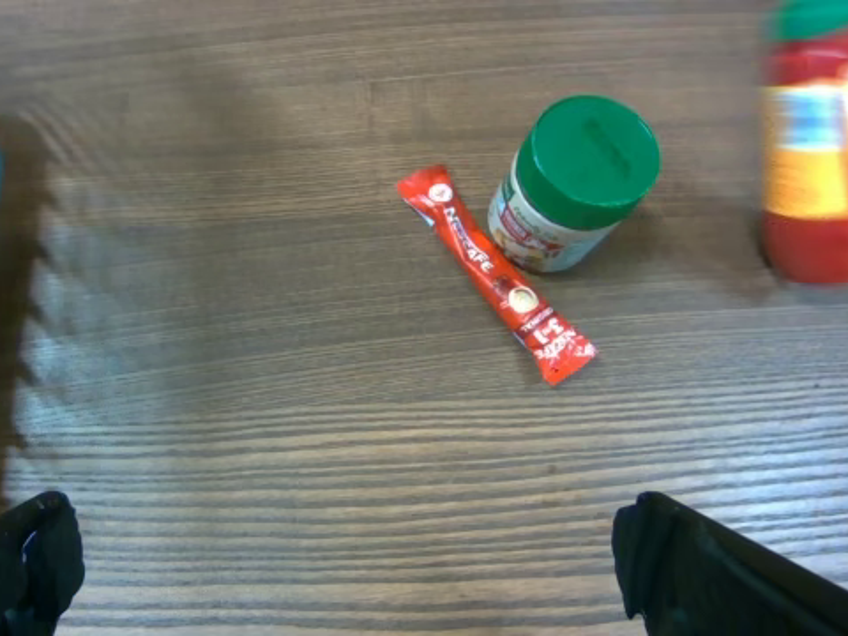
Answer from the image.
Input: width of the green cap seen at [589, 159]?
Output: 63 mm.
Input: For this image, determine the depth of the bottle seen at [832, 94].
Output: 288 mm.
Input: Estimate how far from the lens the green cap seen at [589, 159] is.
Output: 282 mm.
